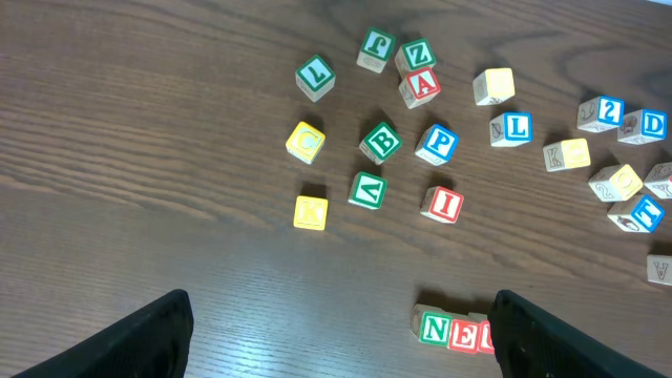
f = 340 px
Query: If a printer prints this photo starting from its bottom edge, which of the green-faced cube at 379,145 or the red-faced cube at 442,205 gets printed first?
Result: the red-faced cube
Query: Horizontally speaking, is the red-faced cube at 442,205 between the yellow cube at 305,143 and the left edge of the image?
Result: no
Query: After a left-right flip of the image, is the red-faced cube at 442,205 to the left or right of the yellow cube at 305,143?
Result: left
